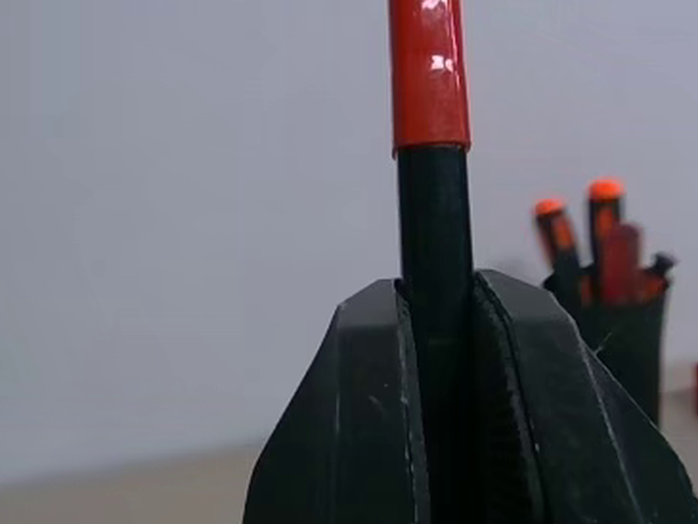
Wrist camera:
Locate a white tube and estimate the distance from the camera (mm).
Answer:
Not in view.
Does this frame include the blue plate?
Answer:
No.
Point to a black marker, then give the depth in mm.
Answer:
<429, 41>, 99 mm
